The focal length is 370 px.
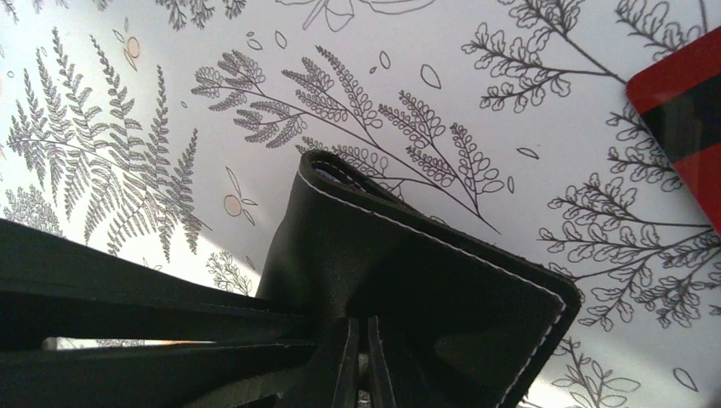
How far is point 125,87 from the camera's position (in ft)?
0.477

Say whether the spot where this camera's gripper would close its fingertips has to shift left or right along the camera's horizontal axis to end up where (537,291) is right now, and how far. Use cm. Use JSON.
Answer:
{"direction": "right", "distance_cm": 3.4}

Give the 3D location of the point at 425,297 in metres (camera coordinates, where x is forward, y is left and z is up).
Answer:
(0.088, -0.015, -0.022)

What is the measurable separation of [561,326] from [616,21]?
0.061 meters

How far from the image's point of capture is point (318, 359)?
0.069 metres

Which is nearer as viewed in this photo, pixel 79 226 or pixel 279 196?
pixel 279 196

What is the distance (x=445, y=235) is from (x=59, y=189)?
0.206m

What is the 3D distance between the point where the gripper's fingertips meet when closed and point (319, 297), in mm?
18

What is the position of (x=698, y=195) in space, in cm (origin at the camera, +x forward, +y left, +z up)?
(6.8, -6.3, 0.2)

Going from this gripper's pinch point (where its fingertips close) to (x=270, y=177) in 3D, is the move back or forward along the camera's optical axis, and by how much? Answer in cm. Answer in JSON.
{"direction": "forward", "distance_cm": 2.4}

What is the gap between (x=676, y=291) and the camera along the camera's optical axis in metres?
0.075

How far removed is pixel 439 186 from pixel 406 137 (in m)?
0.015

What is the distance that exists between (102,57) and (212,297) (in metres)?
0.124

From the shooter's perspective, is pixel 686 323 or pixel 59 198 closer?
pixel 686 323

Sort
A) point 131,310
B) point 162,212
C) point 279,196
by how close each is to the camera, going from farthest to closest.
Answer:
point 162,212, point 279,196, point 131,310

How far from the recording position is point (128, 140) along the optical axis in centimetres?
15.1

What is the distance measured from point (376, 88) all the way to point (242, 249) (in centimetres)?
7.6

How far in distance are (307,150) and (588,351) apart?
9.0cm

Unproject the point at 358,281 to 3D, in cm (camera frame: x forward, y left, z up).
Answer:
(9.4, 0.1, -1.9)

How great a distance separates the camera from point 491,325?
0.081 m

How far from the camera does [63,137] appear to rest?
175 millimetres

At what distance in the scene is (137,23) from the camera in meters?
0.134

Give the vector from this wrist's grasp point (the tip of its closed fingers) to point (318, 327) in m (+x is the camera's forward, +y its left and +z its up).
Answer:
(0.011, 0.015, -0.001)

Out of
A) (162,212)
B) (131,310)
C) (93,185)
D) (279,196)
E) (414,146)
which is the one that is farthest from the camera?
(93,185)

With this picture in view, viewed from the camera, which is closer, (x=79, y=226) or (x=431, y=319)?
(x=431, y=319)

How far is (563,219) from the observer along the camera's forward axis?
0.268 ft

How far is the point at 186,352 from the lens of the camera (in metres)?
0.070
